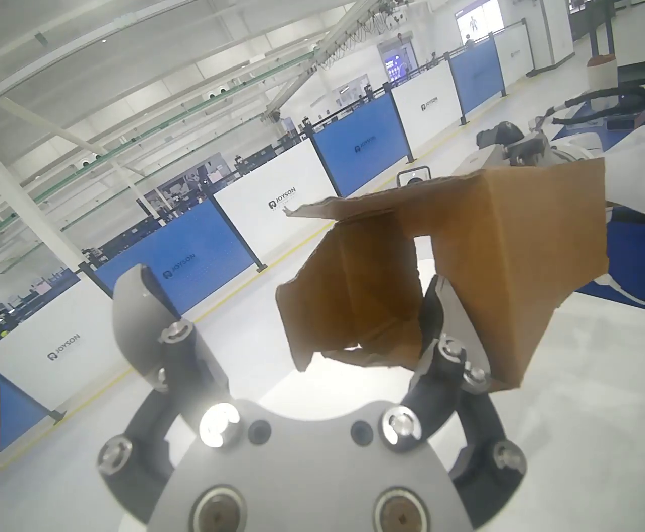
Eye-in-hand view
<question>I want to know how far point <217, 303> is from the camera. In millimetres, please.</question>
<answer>About 3047 millimetres.</answer>
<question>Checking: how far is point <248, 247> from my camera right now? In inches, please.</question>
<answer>About 124.2 inches.</answer>
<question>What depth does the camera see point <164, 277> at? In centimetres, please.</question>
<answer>About 281.1 centimetres.</answer>
